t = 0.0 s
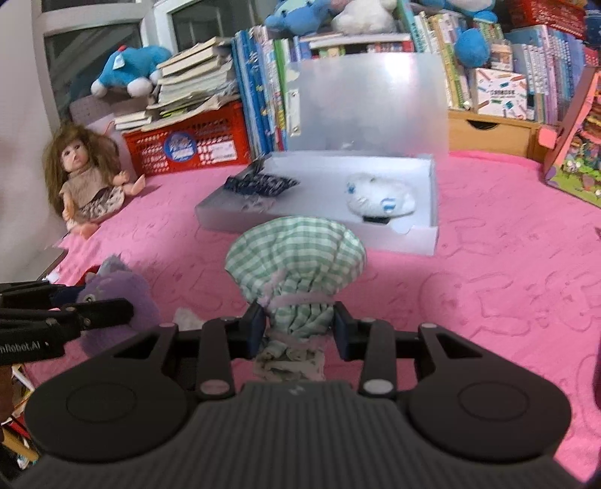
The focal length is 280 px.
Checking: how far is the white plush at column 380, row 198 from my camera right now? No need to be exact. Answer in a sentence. Looking through the camera, the white plush at column 380, row 198 is about 0.29 m away.
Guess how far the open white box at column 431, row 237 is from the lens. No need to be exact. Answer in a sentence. The camera sees the open white box at column 431, row 237 at a depth of 0.25 m.
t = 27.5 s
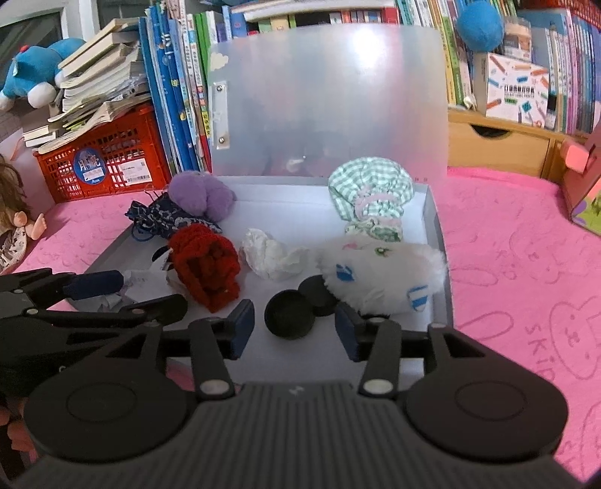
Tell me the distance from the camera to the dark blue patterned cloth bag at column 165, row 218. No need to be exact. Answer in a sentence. The distance from the camera to the dark blue patterned cloth bag at column 165, row 218 is 0.26 m.
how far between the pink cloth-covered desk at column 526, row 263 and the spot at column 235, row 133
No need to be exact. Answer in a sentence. The straight-line distance between the pink cloth-covered desk at column 526, row 263 and the spot at column 235, row 133 is 0.38 m.
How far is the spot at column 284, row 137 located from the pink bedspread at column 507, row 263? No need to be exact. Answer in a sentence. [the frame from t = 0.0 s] The pink bedspread at column 507, row 263 lies at a distance from the spot at column 284, row 137 of about 0.49 m.
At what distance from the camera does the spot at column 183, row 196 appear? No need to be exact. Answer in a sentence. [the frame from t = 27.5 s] The camera sees the spot at column 183, row 196 at a depth of 0.27 m.
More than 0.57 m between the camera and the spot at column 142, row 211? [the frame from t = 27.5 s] No
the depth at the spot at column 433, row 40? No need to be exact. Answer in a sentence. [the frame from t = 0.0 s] The range from the camera to the spot at column 433, row 40 is 0.42 m.
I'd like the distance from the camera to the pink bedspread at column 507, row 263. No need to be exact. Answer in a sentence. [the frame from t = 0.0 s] Measured from the camera, the pink bedspread at column 507, row 263 is 0.23 m away.
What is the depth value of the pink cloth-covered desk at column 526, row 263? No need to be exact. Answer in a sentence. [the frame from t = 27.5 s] From the lens, the pink cloth-covered desk at column 526, row 263 is about 0.21 m away.
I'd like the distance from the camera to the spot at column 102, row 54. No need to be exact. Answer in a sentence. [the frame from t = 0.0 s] The spot at column 102, row 54 is at a depth of 0.52 m.
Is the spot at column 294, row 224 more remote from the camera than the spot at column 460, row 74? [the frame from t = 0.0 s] No
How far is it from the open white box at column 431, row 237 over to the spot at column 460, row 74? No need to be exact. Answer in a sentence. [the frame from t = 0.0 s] The vector from the open white box at column 431, row 237 to the spot at column 460, row 74 has a length of 0.45 m.
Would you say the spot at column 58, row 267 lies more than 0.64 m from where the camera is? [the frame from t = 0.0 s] No
